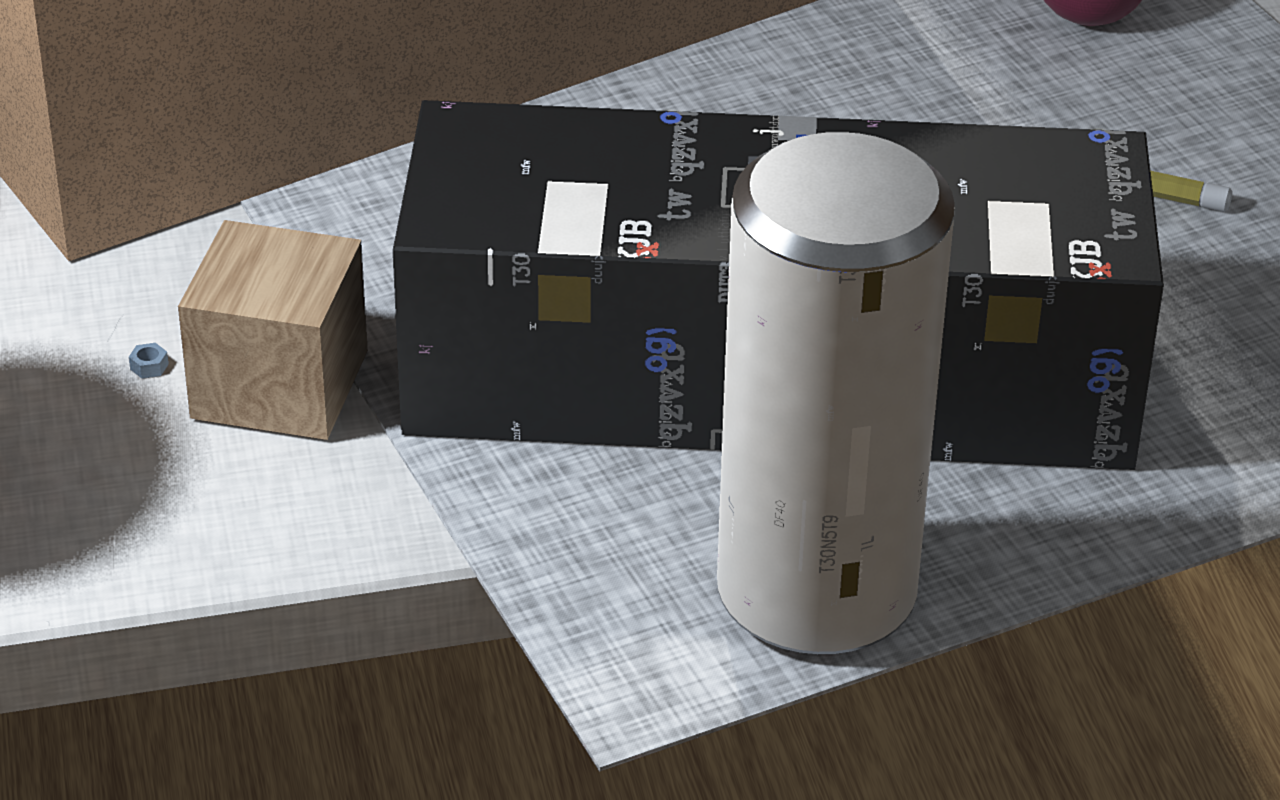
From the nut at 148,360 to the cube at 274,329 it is 2.6 inches.
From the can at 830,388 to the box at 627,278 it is 4.1 inches.
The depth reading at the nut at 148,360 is 35.1 inches.
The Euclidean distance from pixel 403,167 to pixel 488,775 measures 35.6 inches.
